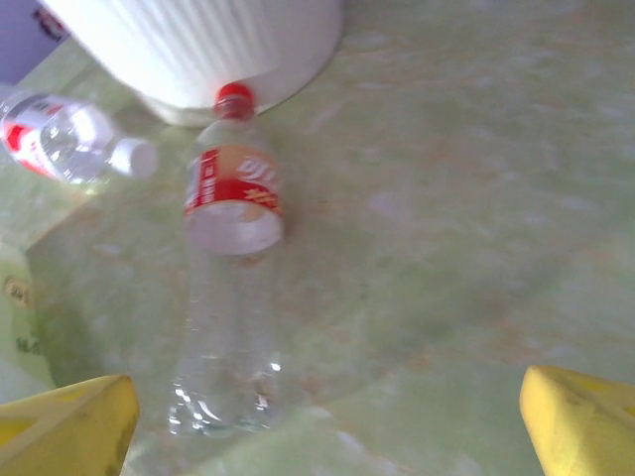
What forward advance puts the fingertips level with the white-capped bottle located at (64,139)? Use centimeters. 23.8 centimeters
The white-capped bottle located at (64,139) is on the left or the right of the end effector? left
